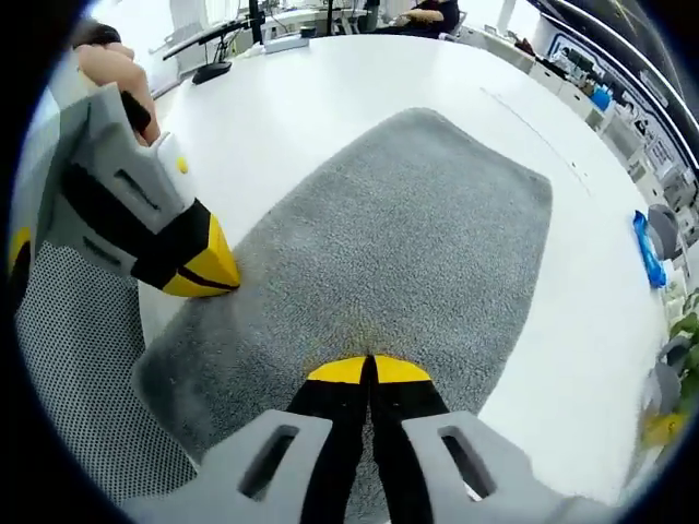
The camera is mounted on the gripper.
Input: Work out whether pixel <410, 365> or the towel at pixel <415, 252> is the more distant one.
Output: The towel at pixel <415, 252>
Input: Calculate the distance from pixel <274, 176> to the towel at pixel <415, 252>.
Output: 12.9 cm
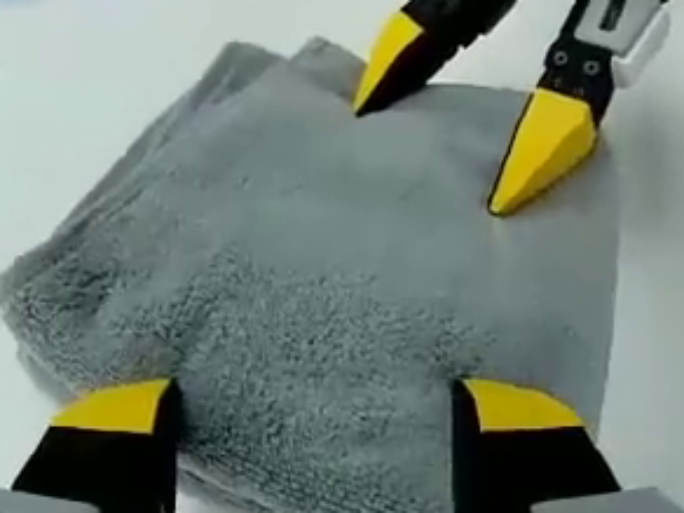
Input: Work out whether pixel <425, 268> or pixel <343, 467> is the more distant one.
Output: Pixel <425, 268>
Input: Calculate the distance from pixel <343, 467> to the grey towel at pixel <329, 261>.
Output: 6.1 cm
